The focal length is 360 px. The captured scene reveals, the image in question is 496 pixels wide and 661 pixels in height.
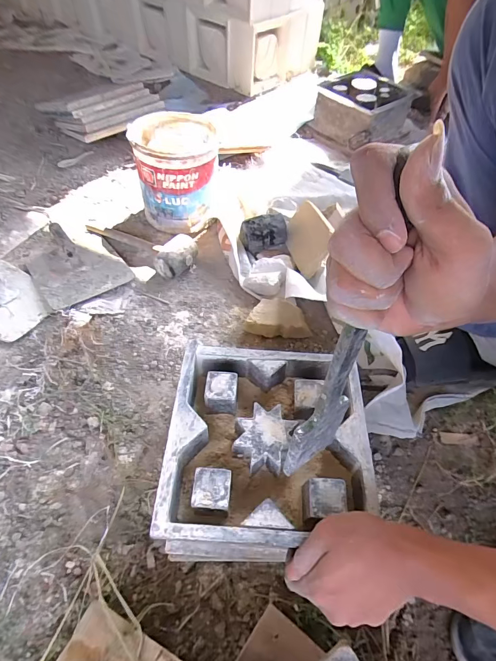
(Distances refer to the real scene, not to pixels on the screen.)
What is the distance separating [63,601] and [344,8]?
2.12m

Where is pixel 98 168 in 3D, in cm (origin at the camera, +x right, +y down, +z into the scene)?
(-40.3, -43.9, 97.8)

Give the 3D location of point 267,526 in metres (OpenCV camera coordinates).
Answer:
(0.019, 0.193, 0.355)

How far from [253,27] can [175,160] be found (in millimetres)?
780

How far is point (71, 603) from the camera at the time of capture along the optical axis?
16.22 inches

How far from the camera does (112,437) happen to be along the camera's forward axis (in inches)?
21.04

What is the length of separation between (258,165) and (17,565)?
38.14 inches

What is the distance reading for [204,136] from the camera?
76.1cm

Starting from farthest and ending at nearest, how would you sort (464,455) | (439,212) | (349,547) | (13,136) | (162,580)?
(13,136)
(464,455)
(162,580)
(349,547)
(439,212)

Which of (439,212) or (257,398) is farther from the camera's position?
(257,398)

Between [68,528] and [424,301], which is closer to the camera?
[424,301]

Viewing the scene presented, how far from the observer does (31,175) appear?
0.94 m

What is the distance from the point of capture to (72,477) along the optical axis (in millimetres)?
503

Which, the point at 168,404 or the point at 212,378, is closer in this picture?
the point at 212,378

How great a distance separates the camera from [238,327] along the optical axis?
0.67 metres

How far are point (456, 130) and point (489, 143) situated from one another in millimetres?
70

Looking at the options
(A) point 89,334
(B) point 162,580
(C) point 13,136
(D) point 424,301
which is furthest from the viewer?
(C) point 13,136

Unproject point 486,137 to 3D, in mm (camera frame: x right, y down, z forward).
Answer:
(283, -229, 430)

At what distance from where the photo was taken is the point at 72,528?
468mm

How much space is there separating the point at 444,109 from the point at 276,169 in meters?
0.58

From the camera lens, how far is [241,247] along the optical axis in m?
0.80

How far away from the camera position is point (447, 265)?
17.4 centimetres

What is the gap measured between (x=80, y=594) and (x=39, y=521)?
0.11 metres
